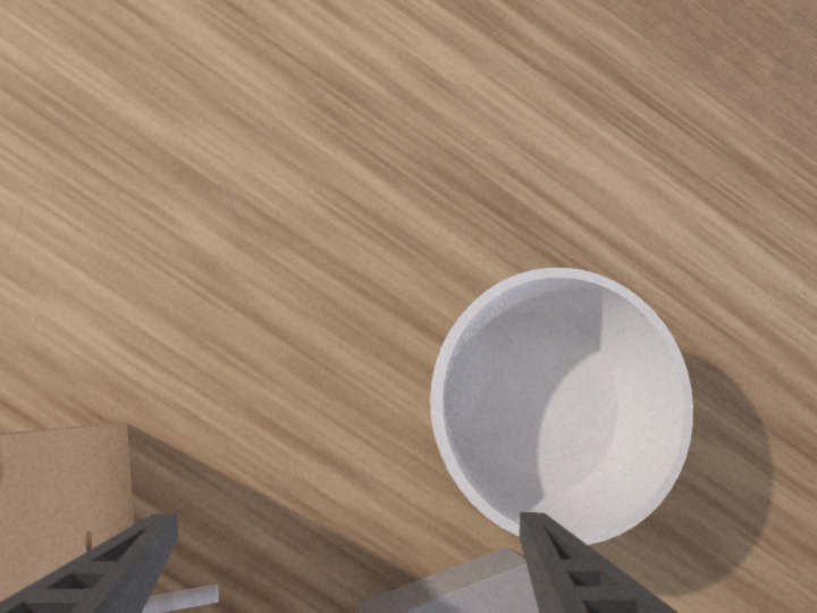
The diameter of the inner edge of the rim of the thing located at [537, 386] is 0.089 meters.
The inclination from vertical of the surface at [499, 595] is 90 degrees.
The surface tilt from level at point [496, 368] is 0 degrees.
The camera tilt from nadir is 13 degrees.
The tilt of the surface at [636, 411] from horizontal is 72 degrees.
